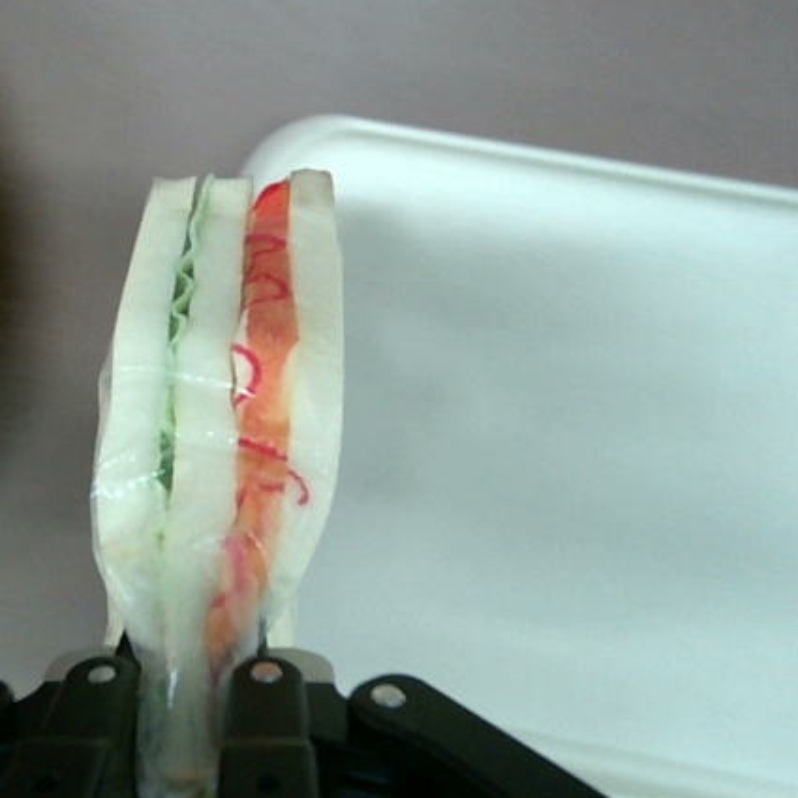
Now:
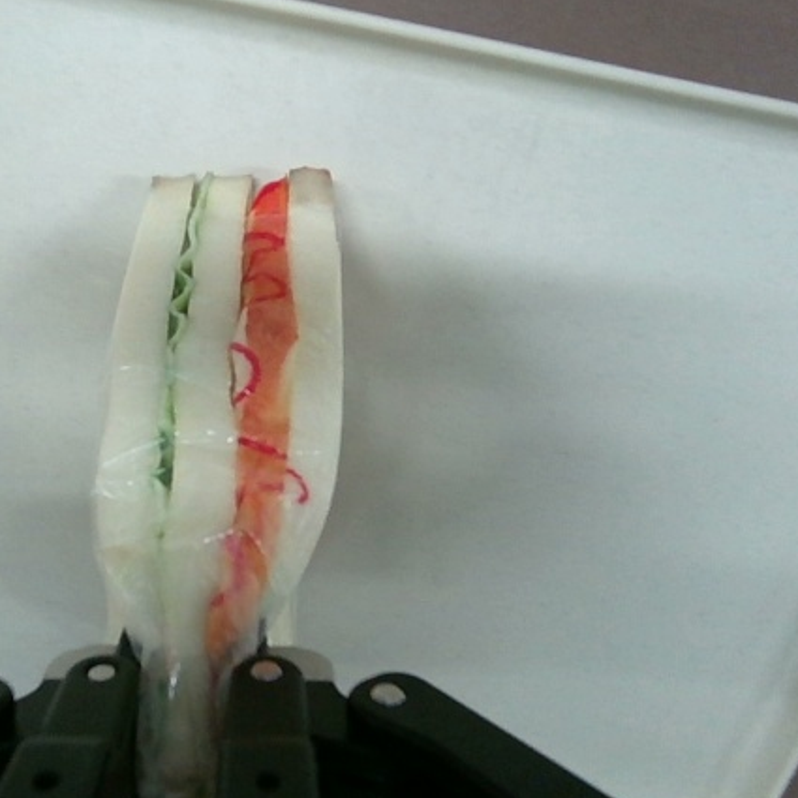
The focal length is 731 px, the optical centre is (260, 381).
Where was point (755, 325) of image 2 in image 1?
out of view
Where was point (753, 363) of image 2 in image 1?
out of view
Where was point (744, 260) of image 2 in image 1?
out of view
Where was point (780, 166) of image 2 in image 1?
out of view
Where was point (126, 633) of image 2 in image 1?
on the gripper
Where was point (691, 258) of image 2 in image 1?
out of view
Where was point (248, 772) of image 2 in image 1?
on the gripper
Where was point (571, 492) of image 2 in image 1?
out of view
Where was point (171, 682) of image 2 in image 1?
moved
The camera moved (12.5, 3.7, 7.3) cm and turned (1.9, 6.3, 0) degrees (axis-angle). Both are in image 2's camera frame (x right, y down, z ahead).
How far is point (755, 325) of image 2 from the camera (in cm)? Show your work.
Match in image 1: out of view, so can't triangulate
Depth ≈ 21.2 cm
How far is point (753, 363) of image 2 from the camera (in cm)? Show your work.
Match in image 1: out of view, so can't triangulate
Depth ≈ 21.6 cm
